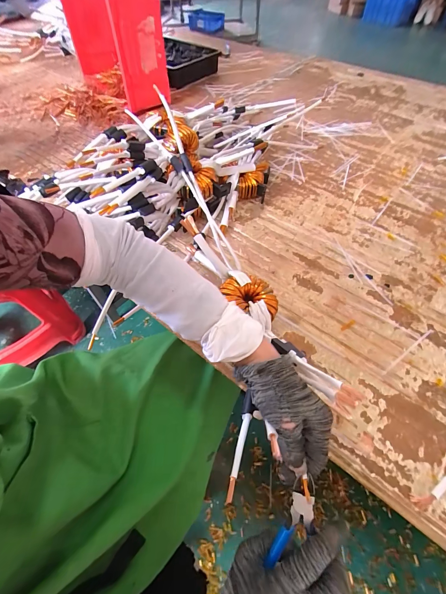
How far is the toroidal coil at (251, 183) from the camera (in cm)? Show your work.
Endpoints: (262, 162), (262, 199)
True size ≈ 7.7 cm
Size in pixels = 199 − 162 = 37 px
Focal length ≈ 270 px
Distance from the camera = focal length × true size / size in pixels = 270 × 7.7 / 37 = 56.2 cm
